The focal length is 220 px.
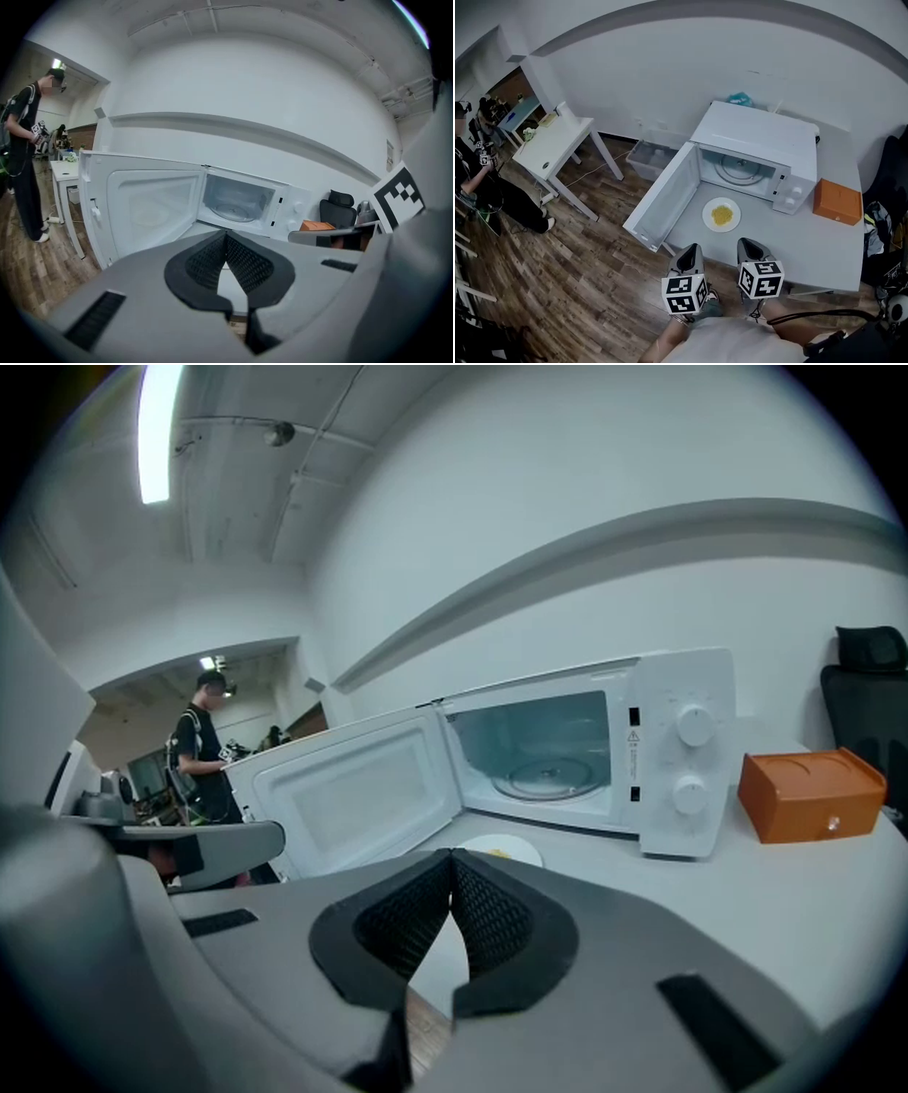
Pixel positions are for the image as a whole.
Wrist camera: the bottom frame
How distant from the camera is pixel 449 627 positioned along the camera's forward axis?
4.043ft

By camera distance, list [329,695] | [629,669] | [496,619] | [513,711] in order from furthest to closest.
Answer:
[329,695] → [496,619] → [513,711] → [629,669]

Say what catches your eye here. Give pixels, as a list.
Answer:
- black chair (874,686)

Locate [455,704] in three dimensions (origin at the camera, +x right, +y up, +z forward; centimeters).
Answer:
(0.3, 4.6, 40.3)

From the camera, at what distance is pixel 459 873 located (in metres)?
0.093

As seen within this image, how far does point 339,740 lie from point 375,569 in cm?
153.7

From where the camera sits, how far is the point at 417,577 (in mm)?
1091

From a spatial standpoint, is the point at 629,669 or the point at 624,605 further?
the point at 624,605

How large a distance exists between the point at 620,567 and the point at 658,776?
2.978 ft

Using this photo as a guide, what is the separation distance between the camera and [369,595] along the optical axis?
1.403 m

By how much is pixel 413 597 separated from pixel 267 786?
1.241 m

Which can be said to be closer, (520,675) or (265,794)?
(265,794)

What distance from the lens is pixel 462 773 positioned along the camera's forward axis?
1.499 feet

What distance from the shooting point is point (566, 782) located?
1.287 ft

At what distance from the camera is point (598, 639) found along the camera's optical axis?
0.777 meters

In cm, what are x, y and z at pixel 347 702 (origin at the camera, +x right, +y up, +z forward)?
(-121.7, 30.6, 237.6)

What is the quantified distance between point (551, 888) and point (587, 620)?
3.332 feet

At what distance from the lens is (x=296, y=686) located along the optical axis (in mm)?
3168
